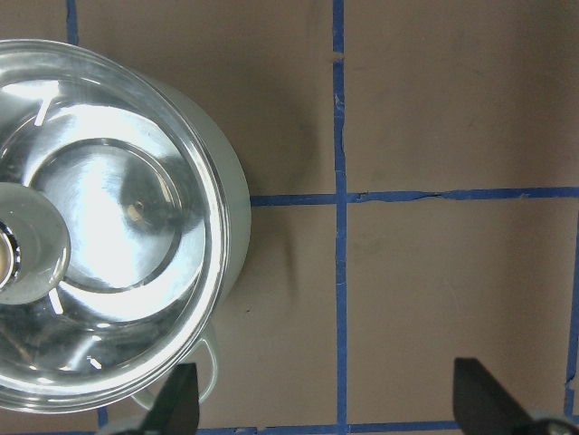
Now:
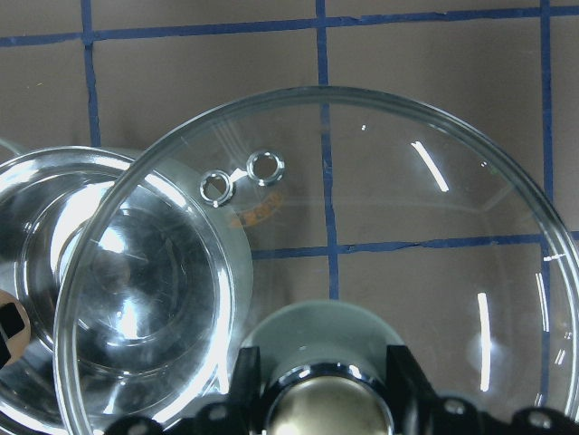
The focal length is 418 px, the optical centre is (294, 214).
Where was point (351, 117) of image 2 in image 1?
[369, 44]
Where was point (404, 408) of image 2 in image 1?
on the gripper
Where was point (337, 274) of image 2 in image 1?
[346, 225]
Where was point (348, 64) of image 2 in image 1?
out of view
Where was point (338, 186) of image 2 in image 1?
[351, 124]
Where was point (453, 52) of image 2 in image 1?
out of view
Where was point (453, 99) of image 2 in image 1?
[488, 27]
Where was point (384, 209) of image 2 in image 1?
[401, 153]
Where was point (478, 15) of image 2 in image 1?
out of view
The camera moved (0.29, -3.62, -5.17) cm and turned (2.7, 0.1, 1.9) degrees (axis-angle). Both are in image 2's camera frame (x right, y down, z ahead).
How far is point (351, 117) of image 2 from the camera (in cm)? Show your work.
Match in image 1: (369, 44)
Lens distortion: small
With the camera's turn undone = (369, 44) rotated by (-2.7, -0.1, -1.9) degrees = (362, 64)
Disparity in y = 64 − 117 = -53 px
Pixels from centre = 64 − 214 = -150 px
Depth = (focal length × move down − pixels from centre × move ahead) ÷ disparity = (418 × (-3.62) − (-150) × (-5.17)) ÷ (-53) = (-1513.16 − 775.5) ÷ (-53) = -2288.66 ÷ (-53) = 43.2 cm
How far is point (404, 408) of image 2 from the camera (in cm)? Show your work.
Match in image 1: it moves with the camera, so can't triangulate
Depth ≈ 11.8 cm
